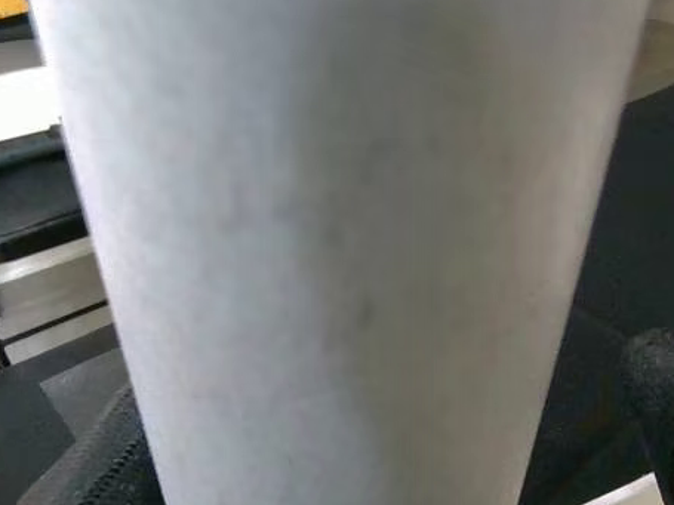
Question: Need depth of the point at (x=425, y=49) from the camera. Use centimetres.
Answer: 4.4 cm

Question: which one closer to camera, the point at (x=18, y=206) or the point at (x=671, y=440)?
Answer: The point at (x=671, y=440)

Question: Which is nearer to us in this shot, the point at (x=88, y=480) or the point at (x=381, y=71)?
Answer: The point at (x=381, y=71)

